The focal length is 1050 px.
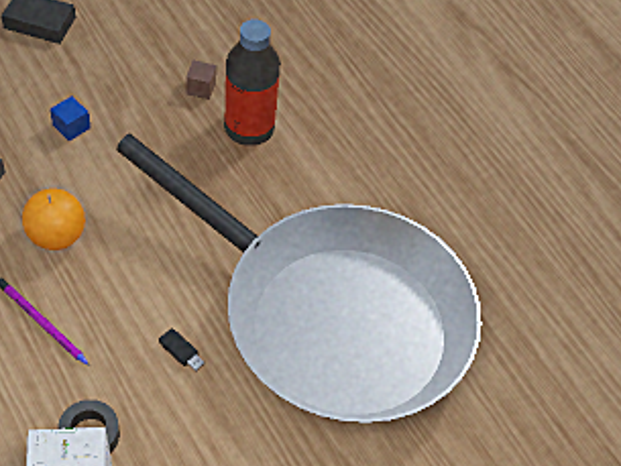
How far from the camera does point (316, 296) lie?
1037 millimetres

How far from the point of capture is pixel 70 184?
1094 millimetres

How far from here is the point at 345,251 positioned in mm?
1071

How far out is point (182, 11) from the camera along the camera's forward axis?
1.256 m

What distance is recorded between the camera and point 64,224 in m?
1.007

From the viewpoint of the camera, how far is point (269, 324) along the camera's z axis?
3.322 feet

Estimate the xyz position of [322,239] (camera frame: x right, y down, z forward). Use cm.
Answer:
(1.2, 0.6, 106.2)

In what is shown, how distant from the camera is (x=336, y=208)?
105.2 cm

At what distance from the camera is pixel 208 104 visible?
3.855ft

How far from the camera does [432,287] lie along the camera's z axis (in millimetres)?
1047
